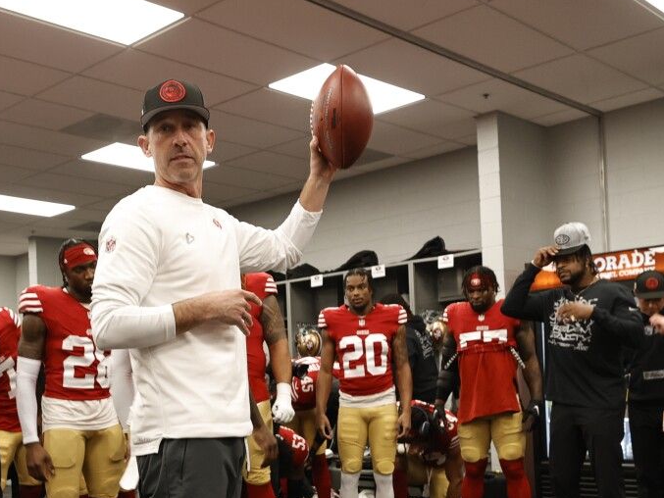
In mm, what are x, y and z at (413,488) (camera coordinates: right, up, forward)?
(658, -1962, 7000)

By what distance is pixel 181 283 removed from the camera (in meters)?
1.85

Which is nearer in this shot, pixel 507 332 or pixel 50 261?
pixel 507 332

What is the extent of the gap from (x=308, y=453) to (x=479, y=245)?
15.2ft

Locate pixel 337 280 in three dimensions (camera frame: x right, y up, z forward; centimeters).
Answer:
(5, -36, 971)

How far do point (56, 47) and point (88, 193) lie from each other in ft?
14.9

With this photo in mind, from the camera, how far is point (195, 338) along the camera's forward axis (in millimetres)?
1775

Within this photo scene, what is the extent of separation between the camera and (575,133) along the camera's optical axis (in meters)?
8.83

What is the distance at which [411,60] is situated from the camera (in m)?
6.83

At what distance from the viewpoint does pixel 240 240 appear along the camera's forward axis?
2146 millimetres

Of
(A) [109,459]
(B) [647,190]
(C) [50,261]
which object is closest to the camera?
(A) [109,459]

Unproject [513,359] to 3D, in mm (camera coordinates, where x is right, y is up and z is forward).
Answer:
(1048, -649, 5110)

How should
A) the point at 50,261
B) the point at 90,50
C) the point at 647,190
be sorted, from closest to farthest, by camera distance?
the point at 90,50 < the point at 647,190 < the point at 50,261

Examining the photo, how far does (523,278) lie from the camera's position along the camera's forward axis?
4.45 metres

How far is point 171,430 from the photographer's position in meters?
1.71

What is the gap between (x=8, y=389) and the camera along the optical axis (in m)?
4.58

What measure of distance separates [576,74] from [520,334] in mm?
3156

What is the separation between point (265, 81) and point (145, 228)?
535 cm

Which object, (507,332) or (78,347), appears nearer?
(78,347)

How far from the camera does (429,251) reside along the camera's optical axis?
8.96 m

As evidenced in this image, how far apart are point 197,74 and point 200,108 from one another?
494 cm

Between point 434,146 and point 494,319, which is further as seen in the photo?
point 434,146

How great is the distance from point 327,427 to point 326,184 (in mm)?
3155
